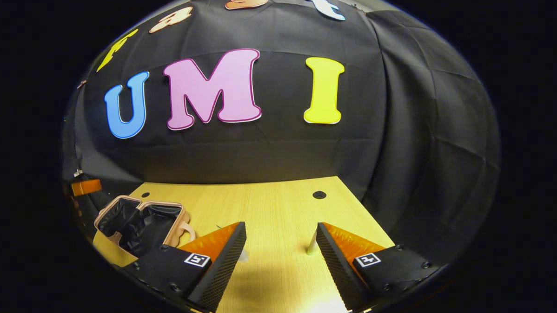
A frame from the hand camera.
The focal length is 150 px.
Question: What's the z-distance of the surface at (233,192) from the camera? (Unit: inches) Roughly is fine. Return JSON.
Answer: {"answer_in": 24}

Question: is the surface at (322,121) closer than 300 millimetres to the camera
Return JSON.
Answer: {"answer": false}

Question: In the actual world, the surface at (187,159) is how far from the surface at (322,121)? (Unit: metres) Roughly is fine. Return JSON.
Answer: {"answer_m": 0.58}

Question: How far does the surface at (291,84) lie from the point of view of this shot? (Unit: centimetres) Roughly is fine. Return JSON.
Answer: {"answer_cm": 46}

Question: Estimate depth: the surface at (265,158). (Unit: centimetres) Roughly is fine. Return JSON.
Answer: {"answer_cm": 59}

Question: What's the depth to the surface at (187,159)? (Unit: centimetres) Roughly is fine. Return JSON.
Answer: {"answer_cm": 54}

